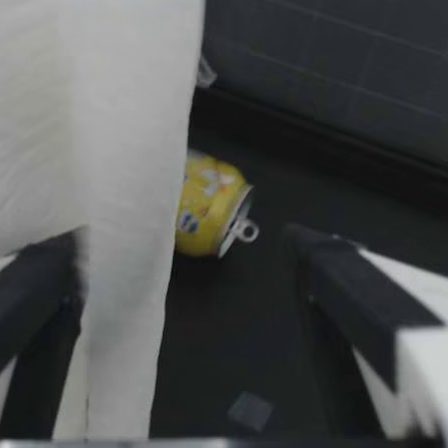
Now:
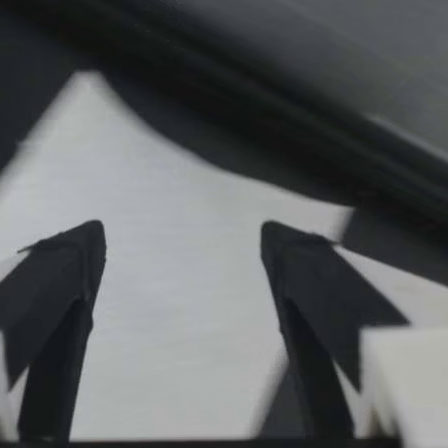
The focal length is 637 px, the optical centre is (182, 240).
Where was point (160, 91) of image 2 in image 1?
[312, 160]
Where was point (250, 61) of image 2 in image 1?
[364, 139]
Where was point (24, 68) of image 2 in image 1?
[230, 154]
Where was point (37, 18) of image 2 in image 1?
[230, 130]
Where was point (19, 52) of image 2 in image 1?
[224, 147]
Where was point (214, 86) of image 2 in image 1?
[344, 154]
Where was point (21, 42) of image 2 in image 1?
[224, 142]
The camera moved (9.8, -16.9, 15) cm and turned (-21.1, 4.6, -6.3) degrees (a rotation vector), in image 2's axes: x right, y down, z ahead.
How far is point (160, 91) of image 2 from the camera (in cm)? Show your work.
Match in image 1: (312, 160)
Lens distortion: small
With the camera's turn undone = (312, 160) rotated by (21.1, -4.6, 6.3) degrees = (294, -84)
Disparity in y = -84 - 91 = -175 px
Pixels from centre = -84 - 240 = -324 px
Depth = (focal length * move down - pixels from centre * move ahead) / disparity = (637 * (-16.9) - (-324) * 15) / (-175) = (-10765.3 - (-4860)) / (-175) = -5905.3 / (-175) = 33.7 cm
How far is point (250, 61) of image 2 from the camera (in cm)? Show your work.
Match in image 1: (364, 139)
Lens distortion: small
With the camera's turn undone = (364, 139) rotated by (21.1, -4.6, 6.3) degrees = (354, -102)
Disparity in y = -102 - 61 = -163 px
Pixels from centre = -102 - 240 = -342 px
Depth = (focal length * move down - pixels from centre * move ahead) / disparity = (637 * (-16.9) - (-342) * 15) / (-163) = (-10765.3 - (-5130)) / (-163) = -5635.3 / (-163) = 34.6 cm
